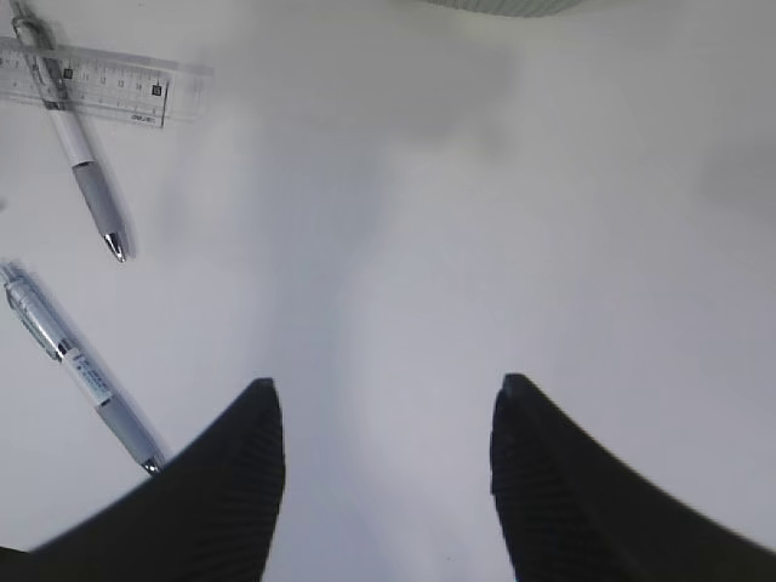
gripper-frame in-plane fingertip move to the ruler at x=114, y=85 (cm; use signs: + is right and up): (-13.5, 3.1)
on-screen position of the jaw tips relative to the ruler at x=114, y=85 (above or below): below
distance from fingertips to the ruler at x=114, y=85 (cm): 26.6
